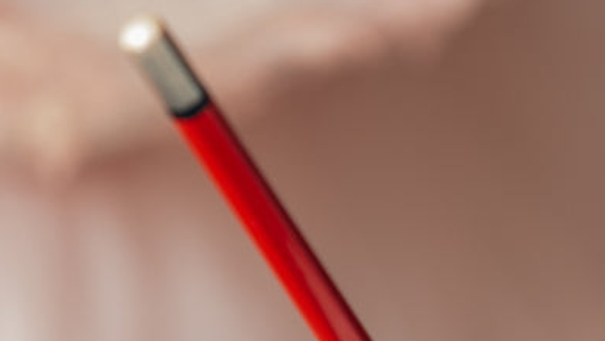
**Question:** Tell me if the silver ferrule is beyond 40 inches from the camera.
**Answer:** No

